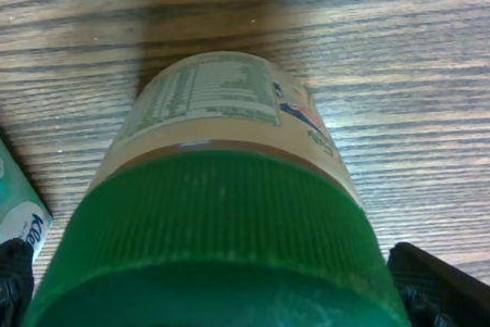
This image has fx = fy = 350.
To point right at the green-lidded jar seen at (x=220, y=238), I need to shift 1 mm to the right and 35 mm up.
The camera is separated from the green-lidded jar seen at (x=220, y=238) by 51 mm.
